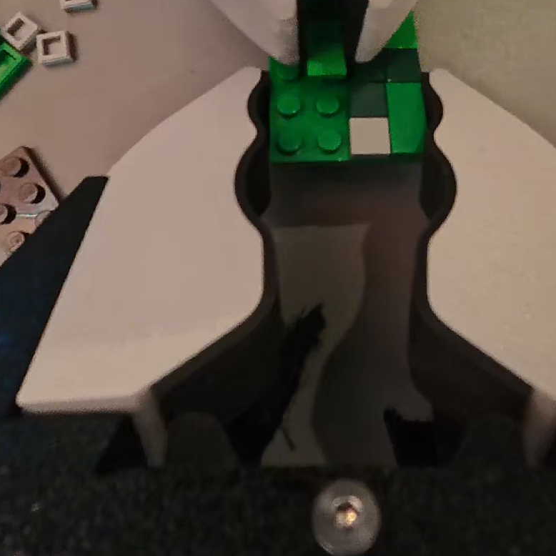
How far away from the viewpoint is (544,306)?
2.89 inches

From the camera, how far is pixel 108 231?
88 mm

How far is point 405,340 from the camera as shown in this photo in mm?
140

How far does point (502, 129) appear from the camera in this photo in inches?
3.87

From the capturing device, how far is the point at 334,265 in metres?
0.14

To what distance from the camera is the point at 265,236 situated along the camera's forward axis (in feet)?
0.28

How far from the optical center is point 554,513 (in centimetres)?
5.5

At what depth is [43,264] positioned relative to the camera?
0.08 meters
